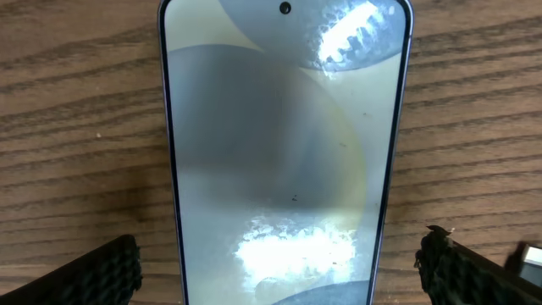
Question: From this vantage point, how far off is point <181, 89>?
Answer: 8.6 centimeters

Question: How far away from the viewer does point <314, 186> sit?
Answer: 9.5 centimeters

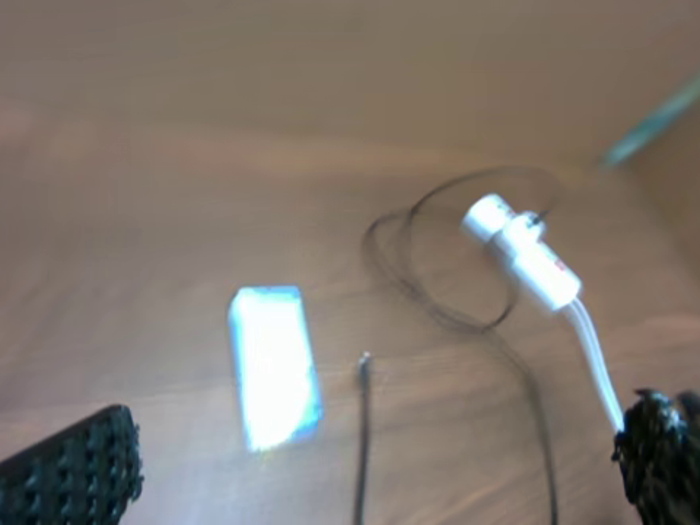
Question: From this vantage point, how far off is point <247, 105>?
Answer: 66.2 centimeters

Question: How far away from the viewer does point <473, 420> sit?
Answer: 56.8 centimeters

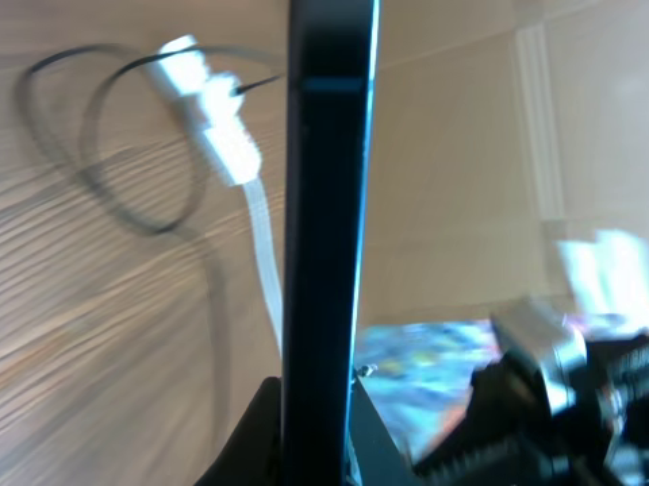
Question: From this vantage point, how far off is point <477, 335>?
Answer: 107.9 centimeters

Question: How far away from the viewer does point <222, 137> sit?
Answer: 58.8 centimeters

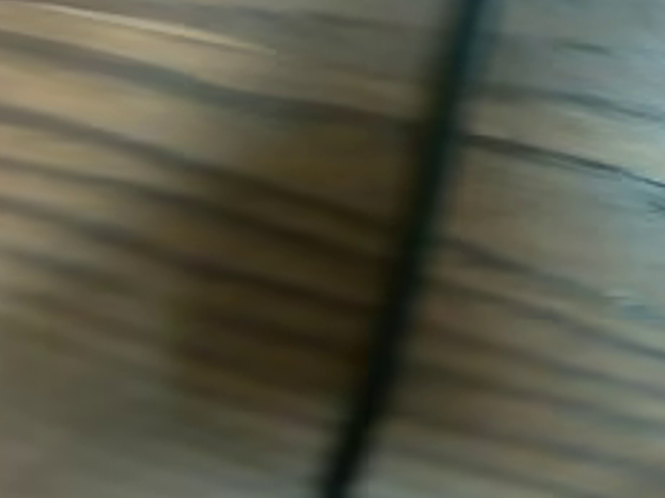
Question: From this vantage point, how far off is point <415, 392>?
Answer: 12.6 centimeters

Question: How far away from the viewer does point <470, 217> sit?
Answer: 12.3 centimeters

